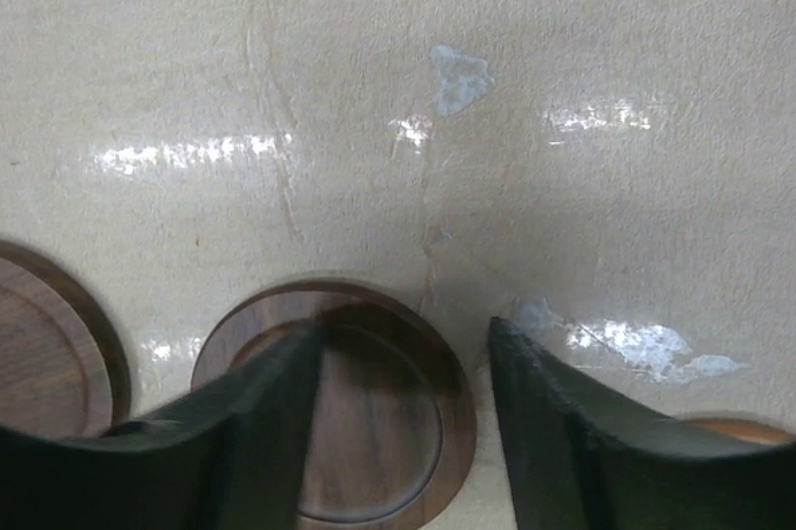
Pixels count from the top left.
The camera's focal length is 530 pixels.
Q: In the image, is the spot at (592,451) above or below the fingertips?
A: Below.
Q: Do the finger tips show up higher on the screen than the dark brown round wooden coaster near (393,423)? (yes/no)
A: Yes.
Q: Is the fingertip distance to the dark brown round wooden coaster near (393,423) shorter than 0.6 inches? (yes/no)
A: No.
